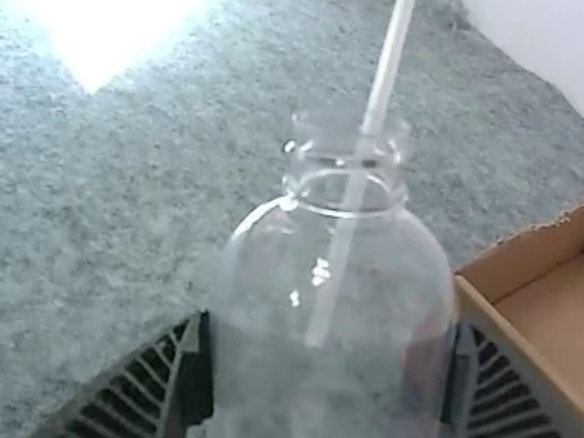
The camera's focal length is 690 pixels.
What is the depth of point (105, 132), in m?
0.303
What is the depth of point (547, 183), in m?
0.378
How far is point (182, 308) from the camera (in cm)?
25.4
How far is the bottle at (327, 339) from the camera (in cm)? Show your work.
Actual size ≈ 4.1 cm
Edges: (213, 337), (448, 343)
Size in pixels = √((448 − 213)² + (343 − 337)²) = 235 px
Distance = focal length × actual size ÷ size in pixels = 690 × 4.1 ÷ 235 = 12.0 cm
